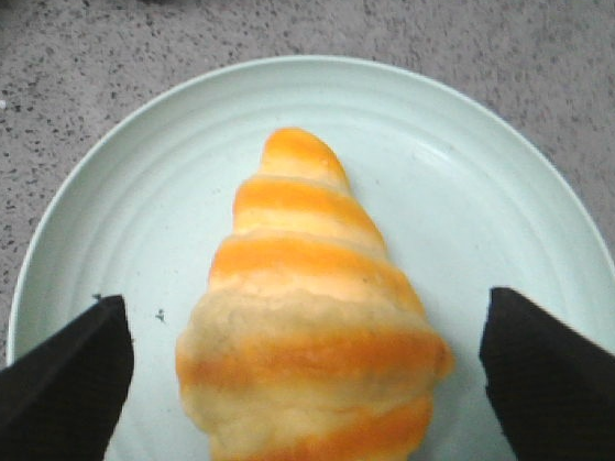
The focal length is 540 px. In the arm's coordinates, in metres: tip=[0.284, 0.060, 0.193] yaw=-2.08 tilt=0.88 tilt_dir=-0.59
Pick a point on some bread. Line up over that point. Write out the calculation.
Bread: pixel (311, 357)
Spot straight below the gripper: (307, 363)
Gap right in the picture ≈ 0.001 m
Gap up in the picture ≈ 0.002 m
Picture right, in the arm's axes = (cos(yaw), sin(yaw)) = (cos(-2.08), sin(-2.08)) = (-0.487, -0.873)
Picture up, in the arm's axes = (-sin(yaw), cos(yaw)) = (0.873, -0.487)
Move = gap right × picture right + gap up × picture up = 0.001 × (-0.487, -0.873) + 0.002 × (0.873, -0.487) = (0.001, -0.002) m
New position = tip + move = (0.284, 0.060) + (0.001, -0.002) = (0.285, 0.058) m
Length of the move = √(0.001² + (-0.002)²) = 0.002 m
Lined up already (within 0.02 m)? 0.002 < 0.02, so yes
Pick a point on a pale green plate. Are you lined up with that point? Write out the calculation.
Pale green plate: pixel (475, 213)
Spot straight below the gripper: (307, 363)
Gap right in the picture ≈ 0.073 m
Gap up in the picture ≈ 0.067 m
Picture right, in the arm's axes = (cos(yaw), sin(yaw)) = (cos(-2.08), sin(-2.08)) = (-0.487, -0.873)
Picture up, in the arm's axes = (-sin(yaw), cos(yaw)) = (0.873, -0.487)
Move = gap right × picture right + gap up × picture up = 0.073 × (-0.487, -0.873) + 0.067 × (0.873, -0.487) = (0.023, -0.096) m
New position = tip + move = (0.284, 0.060) + (0.023, -0.096) = (0.307, -0.036) m
Length of the move = √(0.023² + (-0.096)²) = 0.099 m
Lined up (within 0.02 m)? 0.099 ≥ 0.02, so no
